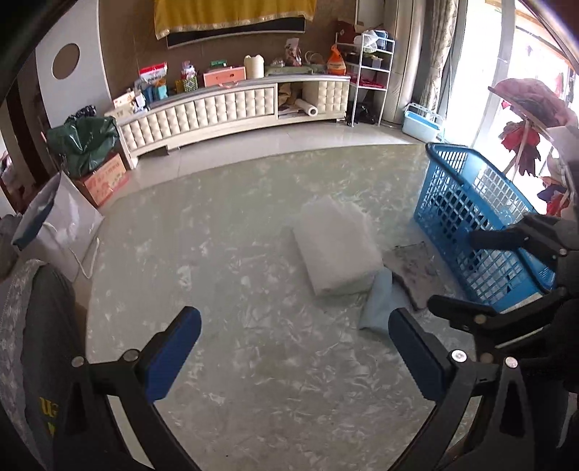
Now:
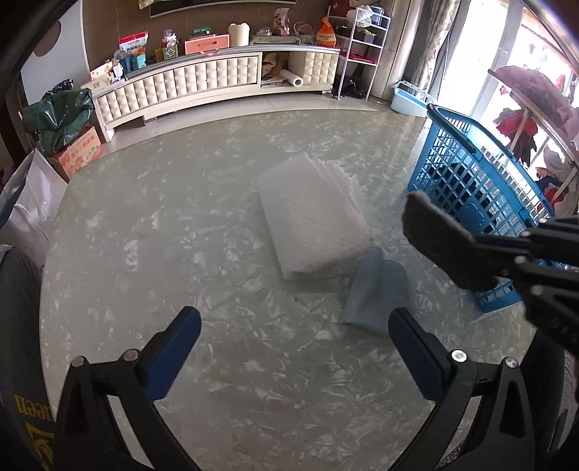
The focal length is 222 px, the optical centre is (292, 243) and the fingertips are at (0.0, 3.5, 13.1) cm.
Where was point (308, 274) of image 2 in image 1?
[333, 290]
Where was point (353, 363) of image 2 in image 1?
[369, 360]
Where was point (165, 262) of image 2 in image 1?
[216, 283]
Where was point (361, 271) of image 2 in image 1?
[374, 287]
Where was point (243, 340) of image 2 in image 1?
[283, 343]
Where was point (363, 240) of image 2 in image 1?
[376, 263]
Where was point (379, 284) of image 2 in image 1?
[389, 296]
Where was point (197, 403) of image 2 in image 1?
[244, 394]
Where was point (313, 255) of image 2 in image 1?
[337, 275]
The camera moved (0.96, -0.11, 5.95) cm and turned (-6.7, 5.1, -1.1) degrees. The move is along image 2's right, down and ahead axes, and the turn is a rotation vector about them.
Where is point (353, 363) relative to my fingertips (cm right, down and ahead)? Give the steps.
Same point in image 1: (369, 360)
Lens distortion: too large to triangulate
Depth ≈ 16.6 cm
Right of the camera ≈ 5.2 cm
Down from the camera ≈ 10.4 cm
From the fingertips = (right, down, depth) - fingertips = (5.2, 10.4, 16.6) - (0.0, 3.5, 13.1) = (5.2, 6.9, 3.5) cm
Between the fingers? no
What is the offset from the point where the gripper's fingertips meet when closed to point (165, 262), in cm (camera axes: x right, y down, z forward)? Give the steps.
Same point in image 1: (216, 283)
Lens distortion: too large to triangulate
Depth ≈ 19.8 cm
Right of the camera ≈ -12.8 cm
Down from the camera ≈ 2.0 cm
From the fingertips = (right, down, depth) - fingertips = (-12.8, 2.0, 19.8) - (0.0, 3.5, 13.1) = (-12.8, -1.5, 6.7) cm
Between the fingers? no
